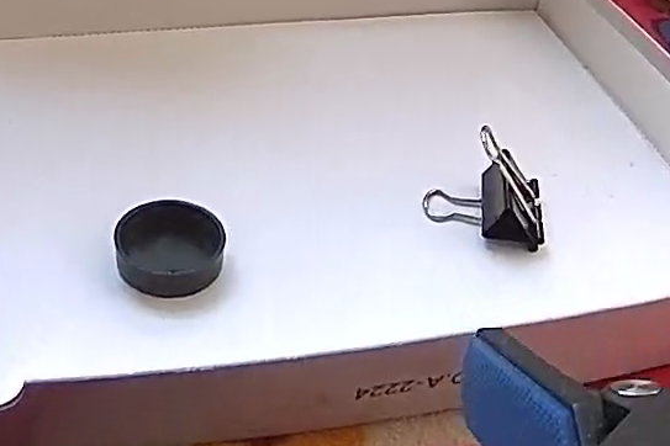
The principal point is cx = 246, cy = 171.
Where would the black lid be in the camera's coordinate system (x right, y down, z forward)? Give x, y, z in mm.
[-18, 39, 283]

The camera defines the axes x right, y down, z forward. What's the position of the black binder clip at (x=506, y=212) relative to it in mm?
[93, 31, 299]

